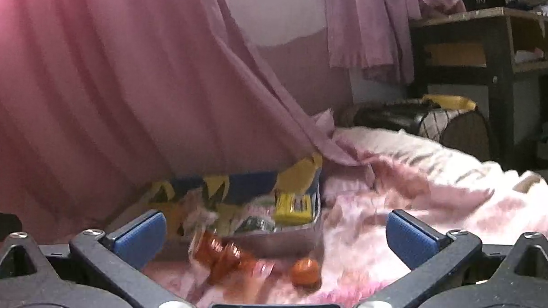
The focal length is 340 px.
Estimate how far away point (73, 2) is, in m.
0.60
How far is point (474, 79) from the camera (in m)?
0.76
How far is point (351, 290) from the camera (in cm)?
33.7
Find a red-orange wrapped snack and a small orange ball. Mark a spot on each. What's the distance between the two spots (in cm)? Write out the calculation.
Red-orange wrapped snack: pixel (226, 255), depth ~ 38.0 cm
Small orange ball: pixel (305, 271), depth ~ 35.9 cm
Gap in the image plane ~ 9.2 cm
Depth gap = 38.0 - 35.9 = 2.1 cm
Distance = sqrt(gap in the image plane**2 + depth gap**2) = sqrt(9.2**2 + 2.1**2) = 9.4 cm
